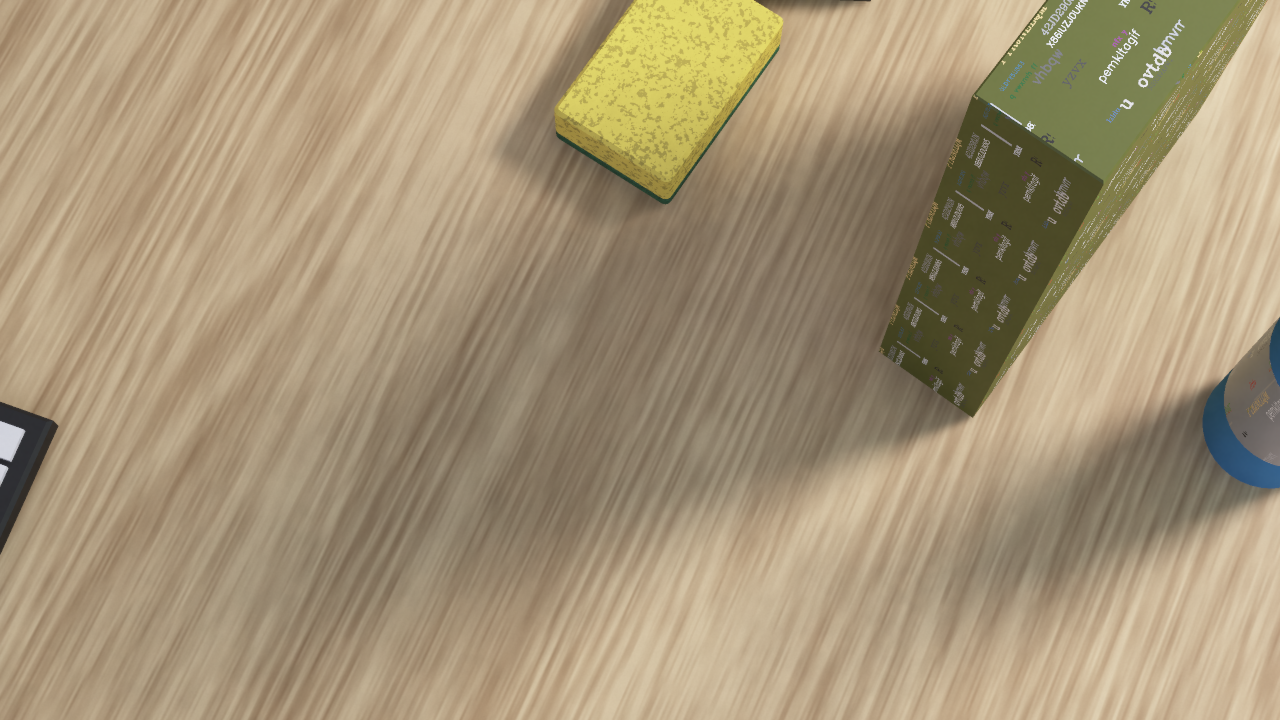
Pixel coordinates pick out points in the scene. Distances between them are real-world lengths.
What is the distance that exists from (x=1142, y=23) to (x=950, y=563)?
1.094ft

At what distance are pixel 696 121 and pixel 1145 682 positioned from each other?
33.8 cm

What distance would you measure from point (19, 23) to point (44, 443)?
0.736 feet

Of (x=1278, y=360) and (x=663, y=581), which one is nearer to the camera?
(x=1278, y=360)

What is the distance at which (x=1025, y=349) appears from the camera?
1.06m

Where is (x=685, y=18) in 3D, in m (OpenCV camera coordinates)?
(0.022, -0.167, 1.072)

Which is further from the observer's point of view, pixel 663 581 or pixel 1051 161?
pixel 663 581

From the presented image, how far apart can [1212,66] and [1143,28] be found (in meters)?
0.15

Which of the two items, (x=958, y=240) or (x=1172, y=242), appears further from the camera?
(x=1172, y=242)

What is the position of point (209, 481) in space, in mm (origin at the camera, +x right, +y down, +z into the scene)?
(-204, 58, 1037)

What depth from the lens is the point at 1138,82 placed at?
76.6 centimetres

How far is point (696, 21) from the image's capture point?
107.1cm

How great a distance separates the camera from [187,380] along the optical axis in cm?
105.1

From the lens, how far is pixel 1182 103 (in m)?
0.89

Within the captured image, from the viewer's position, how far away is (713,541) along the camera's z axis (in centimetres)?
102.9

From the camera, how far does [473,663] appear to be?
39.84 inches

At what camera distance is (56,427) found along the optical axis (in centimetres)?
104.0

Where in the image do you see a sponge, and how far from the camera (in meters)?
[666,87], 1.061 meters
